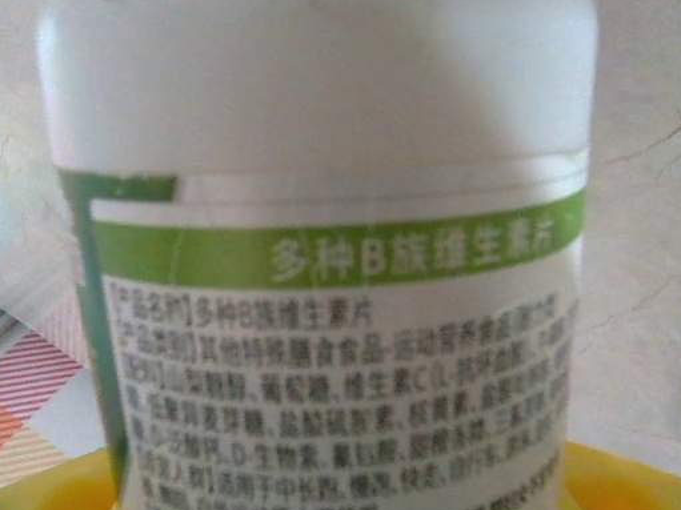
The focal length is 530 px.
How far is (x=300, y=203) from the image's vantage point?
0.043 metres

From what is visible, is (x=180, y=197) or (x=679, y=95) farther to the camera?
(x=679, y=95)

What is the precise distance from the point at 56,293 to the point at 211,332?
1.407ft

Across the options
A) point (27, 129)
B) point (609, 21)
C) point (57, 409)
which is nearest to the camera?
point (609, 21)

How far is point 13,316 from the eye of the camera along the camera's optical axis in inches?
22.83

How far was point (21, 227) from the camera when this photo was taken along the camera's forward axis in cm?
34.4

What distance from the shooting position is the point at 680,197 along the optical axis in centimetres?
10.4

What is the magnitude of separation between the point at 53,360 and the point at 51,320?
177 millimetres

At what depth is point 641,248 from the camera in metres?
0.117

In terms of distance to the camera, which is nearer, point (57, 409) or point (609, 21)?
point (609, 21)

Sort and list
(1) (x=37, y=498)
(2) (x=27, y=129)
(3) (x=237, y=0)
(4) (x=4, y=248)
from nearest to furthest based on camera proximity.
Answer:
(3) (x=237, y=0), (1) (x=37, y=498), (2) (x=27, y=129), (4) (x=4, y=248)

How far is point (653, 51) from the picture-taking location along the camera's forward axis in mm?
89

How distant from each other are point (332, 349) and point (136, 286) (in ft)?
0.060

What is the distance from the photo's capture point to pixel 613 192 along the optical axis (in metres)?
0.111

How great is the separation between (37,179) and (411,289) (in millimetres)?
288

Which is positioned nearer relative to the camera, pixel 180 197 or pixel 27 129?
pixel 180 197

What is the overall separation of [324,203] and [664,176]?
0.090m

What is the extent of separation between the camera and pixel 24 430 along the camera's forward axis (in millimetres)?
587

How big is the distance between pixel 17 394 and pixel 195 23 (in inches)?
27.52

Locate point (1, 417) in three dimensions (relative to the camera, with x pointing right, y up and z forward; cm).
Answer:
(-38.5, -18.5, 59.3)

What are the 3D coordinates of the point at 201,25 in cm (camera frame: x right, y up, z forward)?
(-1.1, 1.8, 4.2)

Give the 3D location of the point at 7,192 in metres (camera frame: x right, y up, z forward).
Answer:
(-0.201, 0.038, 0.314)

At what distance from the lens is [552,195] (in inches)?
1.93
